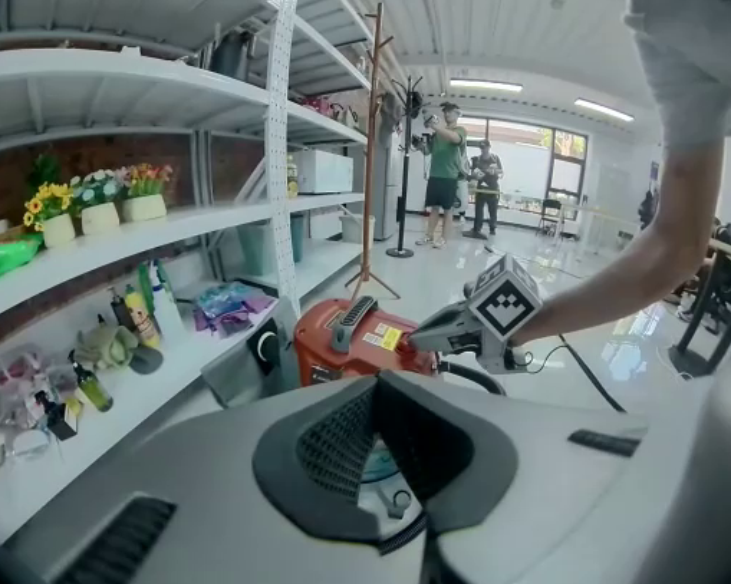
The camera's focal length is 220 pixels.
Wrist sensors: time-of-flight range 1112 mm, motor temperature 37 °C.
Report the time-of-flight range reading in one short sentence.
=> The time-of-flight range reading is 1112 mm.
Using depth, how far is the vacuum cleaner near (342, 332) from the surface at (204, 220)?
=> Close to 54.8 centimeters.
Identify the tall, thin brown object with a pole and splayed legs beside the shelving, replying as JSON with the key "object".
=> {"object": "coat rack"}
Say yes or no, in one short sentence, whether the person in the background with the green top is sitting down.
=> No, the person in the green top is standing.
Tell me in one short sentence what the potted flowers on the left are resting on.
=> The potted flowers are on a white shelf.
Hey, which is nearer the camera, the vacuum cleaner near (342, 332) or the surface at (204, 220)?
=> Going with the vacuum cleaner near (342, 332).
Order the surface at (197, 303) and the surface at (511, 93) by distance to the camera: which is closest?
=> The surface at (197, 303), it seems.
